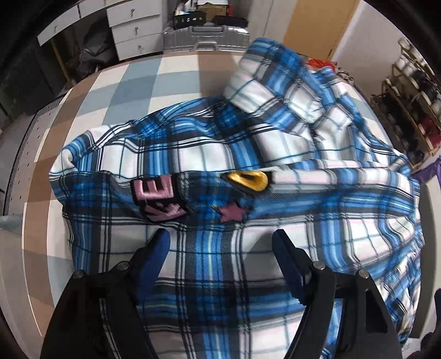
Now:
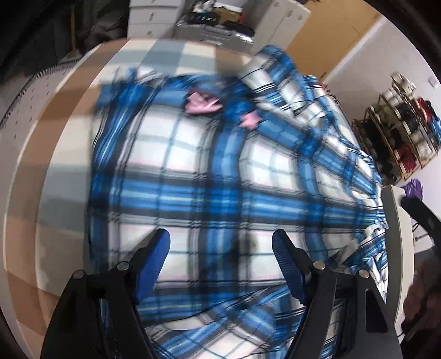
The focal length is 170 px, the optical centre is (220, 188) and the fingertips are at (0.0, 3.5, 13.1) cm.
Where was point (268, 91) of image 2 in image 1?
[271, 110]
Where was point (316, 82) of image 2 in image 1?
[333, 75]
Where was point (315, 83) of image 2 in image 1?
[333, 77]
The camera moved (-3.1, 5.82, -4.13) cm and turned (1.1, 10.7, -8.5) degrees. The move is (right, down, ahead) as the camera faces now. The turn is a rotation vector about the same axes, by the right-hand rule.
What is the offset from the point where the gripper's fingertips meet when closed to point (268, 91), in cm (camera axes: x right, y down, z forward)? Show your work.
In image 1: (271, 110)
Lens distortion: too large to triangulate
Estimated depth ≈ 16.5 cm
Right of the camera ≈ 5.4 cm
Down from the camera ≈ -11.0 cm
From the fingertips = (right, down, depth) - fingertips = (5.4, -11.0, 16.5) - (0.0, 3.5, 13.1) = (5.4, -14.5, 3.4) cm
Between the fingers? no
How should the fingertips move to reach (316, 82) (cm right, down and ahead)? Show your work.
In image 1: (333, 75)
Lens distortion: too large to triangulate
Estimated depth ≈ 18.0 cm
Right of the camera ≈ 13.7 cm
Down from the camera ≈ -15.2 cm
From the fingertips = (right, down, depth) - fingertips = (13.7, -15.2, 18.0) - (0.0, 3.5, 13.1) = (13.7, -18.7, 4.9) cm
Between the fingers? no
